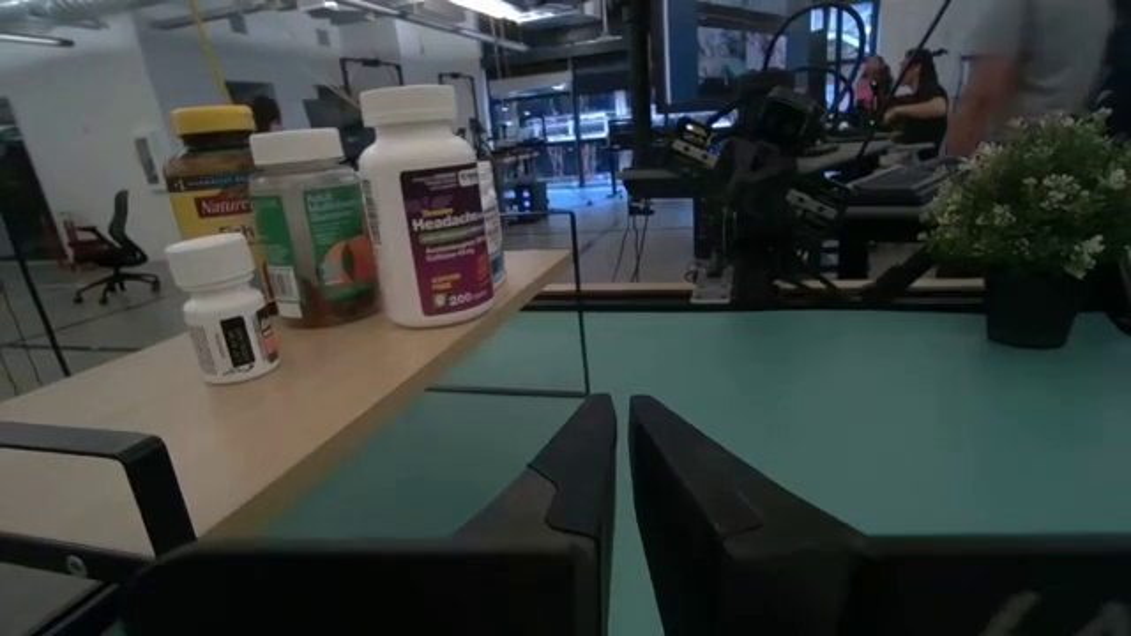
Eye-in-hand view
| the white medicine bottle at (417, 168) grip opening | 61 millimetres |
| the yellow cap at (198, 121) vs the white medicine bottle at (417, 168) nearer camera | The white medicine bottle |
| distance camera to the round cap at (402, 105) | 293 millimetres |
